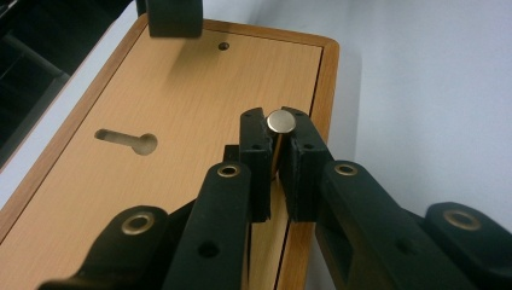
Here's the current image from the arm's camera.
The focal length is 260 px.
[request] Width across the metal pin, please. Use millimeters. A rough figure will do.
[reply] 10 millimetres
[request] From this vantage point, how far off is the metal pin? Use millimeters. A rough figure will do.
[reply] 95 millimetres
